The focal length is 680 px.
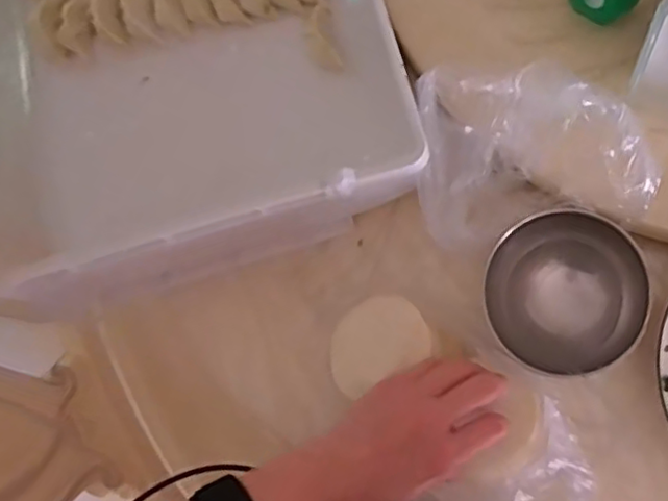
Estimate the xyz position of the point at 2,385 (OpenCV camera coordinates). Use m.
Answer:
(-0.303, 0.127, 0.769)

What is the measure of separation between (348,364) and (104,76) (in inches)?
14.02

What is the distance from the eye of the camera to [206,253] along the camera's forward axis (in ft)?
1.982

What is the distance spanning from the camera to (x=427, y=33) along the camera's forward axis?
561 mm

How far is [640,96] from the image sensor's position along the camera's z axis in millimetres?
500

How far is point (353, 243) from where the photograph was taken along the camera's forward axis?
58.2 cm

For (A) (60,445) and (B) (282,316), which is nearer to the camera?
(B) (282,316)

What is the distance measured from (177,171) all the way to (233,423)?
0.465 m

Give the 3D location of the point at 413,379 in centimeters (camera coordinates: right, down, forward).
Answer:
(5.6, 8.6, 46.0)

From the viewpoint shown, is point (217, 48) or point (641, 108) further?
point (217, 48)

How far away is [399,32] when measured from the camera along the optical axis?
565mm

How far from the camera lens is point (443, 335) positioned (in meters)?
0.537

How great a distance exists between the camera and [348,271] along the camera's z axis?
0.573 m

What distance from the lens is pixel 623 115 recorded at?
45.8cm

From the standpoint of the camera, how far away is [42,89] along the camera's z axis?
0.673 m

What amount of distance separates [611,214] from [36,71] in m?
0.516

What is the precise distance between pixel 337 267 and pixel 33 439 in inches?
14.39

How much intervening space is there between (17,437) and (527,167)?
1.778 feet

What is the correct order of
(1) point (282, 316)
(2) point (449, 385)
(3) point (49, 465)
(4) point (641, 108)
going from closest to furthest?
(2) point (449, 385) → (4) point (641, 108) → (1) point (282, 316) → (3) point (49, 465)

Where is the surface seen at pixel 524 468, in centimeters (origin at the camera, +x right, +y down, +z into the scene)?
(13.6, 15.4, 46.9)

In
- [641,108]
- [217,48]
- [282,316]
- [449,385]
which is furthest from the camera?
[217,48]

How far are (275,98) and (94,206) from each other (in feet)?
0.546
